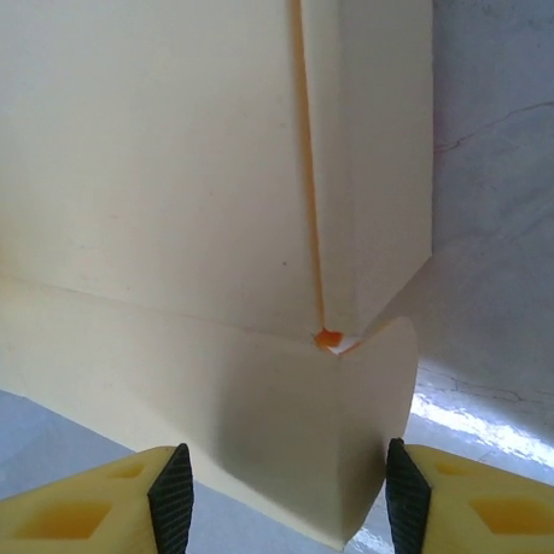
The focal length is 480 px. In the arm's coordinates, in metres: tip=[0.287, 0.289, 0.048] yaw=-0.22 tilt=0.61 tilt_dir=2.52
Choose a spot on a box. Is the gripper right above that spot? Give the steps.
Box: at (129, 157)
Going straight down, the gripper lands at: (287, 470)
Gap right in the picture ≈ -0.029 m
Gap up in the picture ≈ 0.060 m
Picture right, in the arm's axes = (cos(yaw), sin(yaw)) = (cos(-0.22), sin(-0.22)) = (0.976, -0.218)
Picture up, in the arm's axes = (-sin(yaw), cos(yaw)) = (0.218, 0.976)
Move = gap right * picture right + gap up * picture up = -0.029 * (0.976, -0.218) + 0.060 * (0.218, 0.976) = (-0.015, 0.065) m
New position = tip + move = (0.287, 0.289) + (-0.015, 0.065) = (0.272, 0.354) m
Length of the move = sqrt((-0.015)^2 + 0.065^2) = 0.067 m
Lined up (within 0.02 m)? 0.067 >= 0.02, so no
